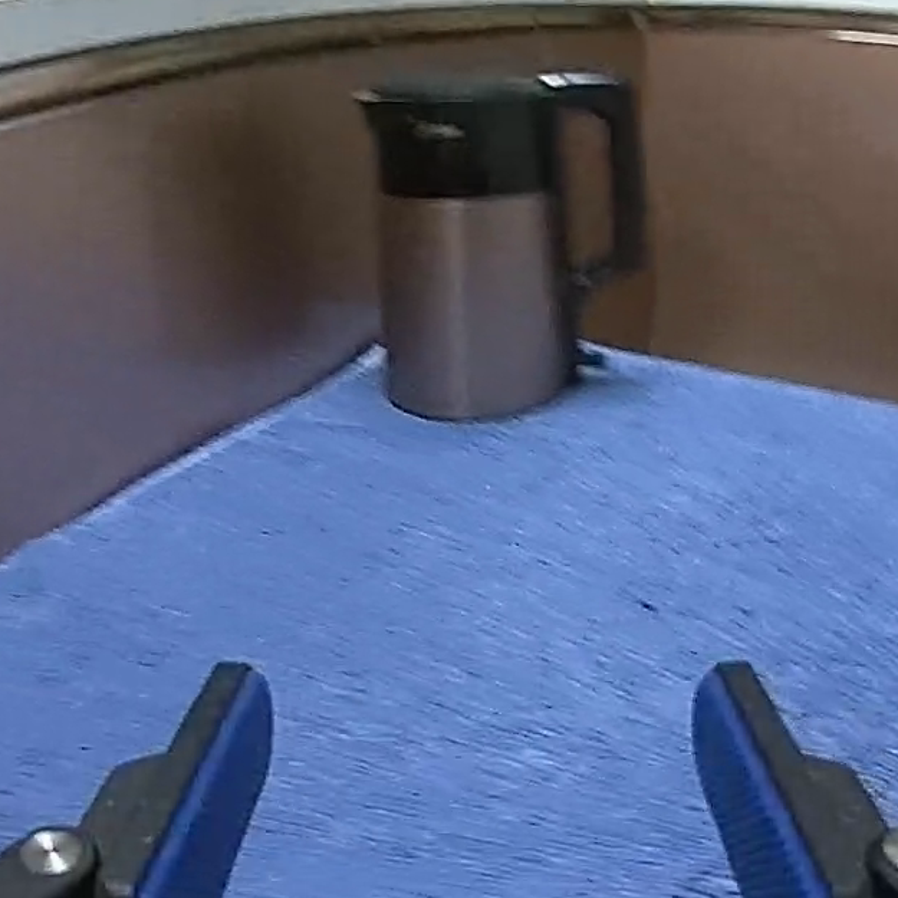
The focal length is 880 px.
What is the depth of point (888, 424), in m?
0.59
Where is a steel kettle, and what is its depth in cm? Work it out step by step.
Pixel: (483, 285)
Edges: (497, 78), (527, 410)
Size in the image = sqrt((527 - 497)**2 + (410 - 78)**2) = 333 px
Physical size ~ 23.8 cm
Distance from the camera = focal length * physical size / size in the image = 880 * 23.8 / 333 = 62.9 cm
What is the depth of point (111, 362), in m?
0.56
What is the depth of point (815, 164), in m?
1.13
